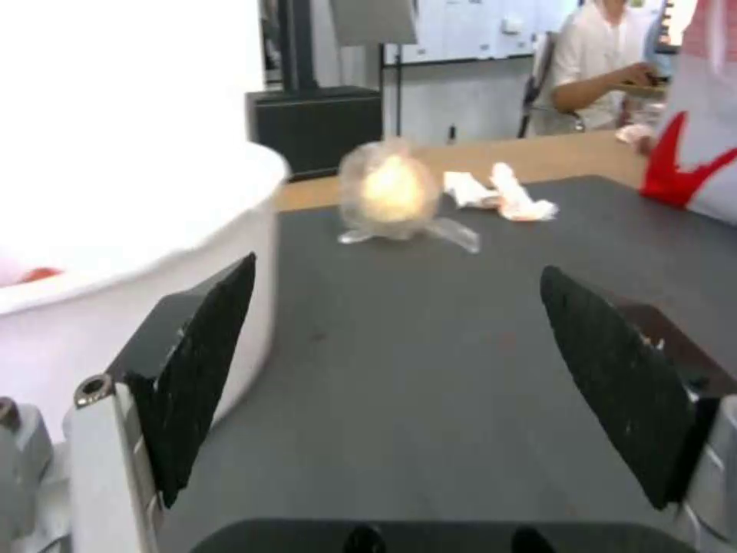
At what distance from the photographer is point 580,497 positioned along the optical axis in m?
0.171

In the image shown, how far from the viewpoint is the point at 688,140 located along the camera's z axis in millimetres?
431

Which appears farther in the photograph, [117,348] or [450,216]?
[450,216]

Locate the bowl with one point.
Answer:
(115, 253)

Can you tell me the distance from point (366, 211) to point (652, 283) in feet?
0.838

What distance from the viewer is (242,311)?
0.120 m

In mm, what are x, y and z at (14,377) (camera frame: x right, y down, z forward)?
(-122, 26, 126)

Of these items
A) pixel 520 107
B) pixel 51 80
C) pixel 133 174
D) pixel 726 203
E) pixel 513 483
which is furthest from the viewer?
pixel 520 107

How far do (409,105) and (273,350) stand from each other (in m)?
2.898

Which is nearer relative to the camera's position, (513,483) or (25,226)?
(513,483)

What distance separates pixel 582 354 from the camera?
108 mm

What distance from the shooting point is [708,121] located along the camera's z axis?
40.0cm

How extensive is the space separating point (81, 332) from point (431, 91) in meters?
3.080

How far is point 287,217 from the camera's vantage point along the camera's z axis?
451mm

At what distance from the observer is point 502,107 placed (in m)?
3.146

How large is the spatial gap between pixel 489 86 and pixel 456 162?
2753 mm

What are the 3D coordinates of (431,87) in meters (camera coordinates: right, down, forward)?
(0.494, -1.129, 2.925)

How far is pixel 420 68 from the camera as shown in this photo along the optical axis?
9.372ft
